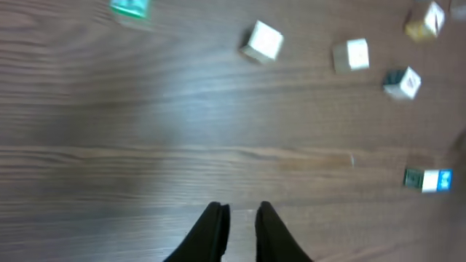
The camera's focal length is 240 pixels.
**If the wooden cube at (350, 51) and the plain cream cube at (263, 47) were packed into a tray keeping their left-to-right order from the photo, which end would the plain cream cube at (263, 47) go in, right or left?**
left

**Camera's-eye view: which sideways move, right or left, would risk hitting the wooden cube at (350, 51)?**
right

